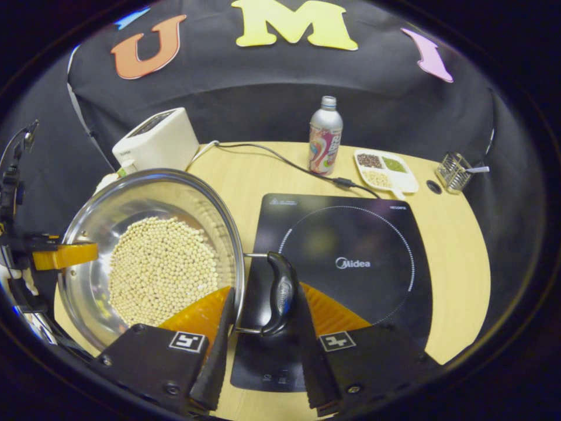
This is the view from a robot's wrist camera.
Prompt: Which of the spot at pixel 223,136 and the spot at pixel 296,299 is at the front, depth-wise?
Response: The spot at pixel 296,299.

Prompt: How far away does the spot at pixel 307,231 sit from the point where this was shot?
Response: 277 mm.

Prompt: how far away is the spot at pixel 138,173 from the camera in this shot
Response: 174 mm.

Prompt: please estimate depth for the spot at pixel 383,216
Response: 285 mm.

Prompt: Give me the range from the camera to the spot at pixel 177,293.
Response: 162 mm.

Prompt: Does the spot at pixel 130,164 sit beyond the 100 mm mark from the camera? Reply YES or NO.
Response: YES.

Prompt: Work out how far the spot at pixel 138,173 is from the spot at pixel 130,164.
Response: 180 mm.

